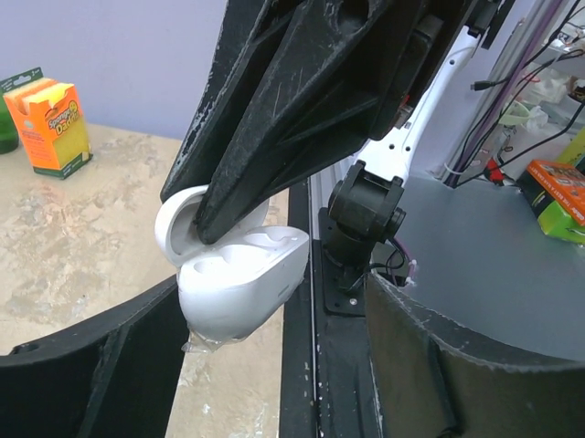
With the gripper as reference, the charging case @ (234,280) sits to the left.
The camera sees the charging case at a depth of 10 centimeters.
